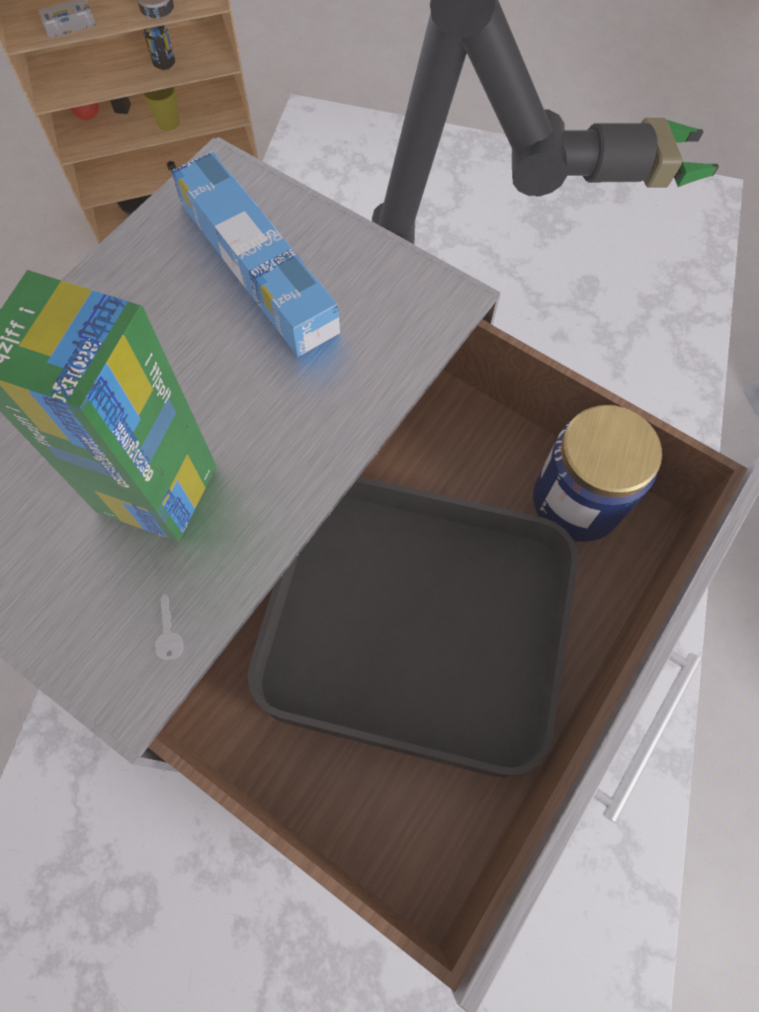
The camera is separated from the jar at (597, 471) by 58.8 cm.
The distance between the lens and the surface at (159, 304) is 63.2 cm.
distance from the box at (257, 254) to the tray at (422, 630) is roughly 35.1 cm
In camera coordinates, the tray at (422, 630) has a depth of 65.3 cm.
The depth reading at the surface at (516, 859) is 49.8 cm.
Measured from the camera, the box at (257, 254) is 60.4 cm away.
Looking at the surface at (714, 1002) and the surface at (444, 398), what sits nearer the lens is the surface at (444, 398).
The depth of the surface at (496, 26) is 80.4 cm.
